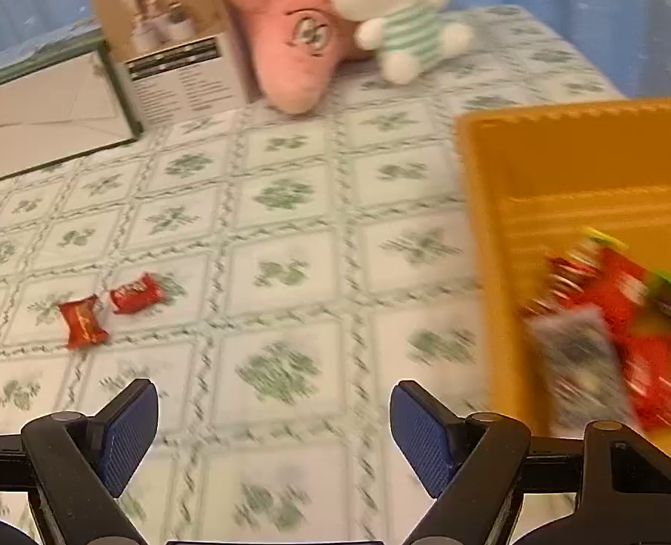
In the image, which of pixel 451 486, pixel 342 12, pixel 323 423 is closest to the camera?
pixel 451 486

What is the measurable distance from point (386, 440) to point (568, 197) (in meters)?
0.23

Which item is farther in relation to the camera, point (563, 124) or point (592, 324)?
point (563, 124)

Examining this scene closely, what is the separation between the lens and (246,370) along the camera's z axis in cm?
34.1

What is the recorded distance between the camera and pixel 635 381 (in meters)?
0.25

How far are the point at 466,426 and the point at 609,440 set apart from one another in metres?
0.03

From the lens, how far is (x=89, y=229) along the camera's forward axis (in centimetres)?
48.3

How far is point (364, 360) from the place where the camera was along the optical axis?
330 mm

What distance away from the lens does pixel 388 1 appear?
508 millimetres

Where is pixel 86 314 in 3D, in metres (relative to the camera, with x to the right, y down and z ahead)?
(-0.185, 0.032, 0.386)

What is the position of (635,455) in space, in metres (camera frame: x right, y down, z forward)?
(0.050, 0.030, 0.078)

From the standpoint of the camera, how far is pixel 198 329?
1.228 feet

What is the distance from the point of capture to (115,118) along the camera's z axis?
0.58 m

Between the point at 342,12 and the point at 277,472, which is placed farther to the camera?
the point at 342,12

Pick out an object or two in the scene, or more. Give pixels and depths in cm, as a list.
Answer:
- brown carton (175, 41): 54.4 cm
- pink plush (297, 35): 54.9 cm
- orange bin (572, 138): 37.1 cm

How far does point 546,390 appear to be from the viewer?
0.26m

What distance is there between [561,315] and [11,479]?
0.27m

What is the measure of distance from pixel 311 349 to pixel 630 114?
0.931 feet
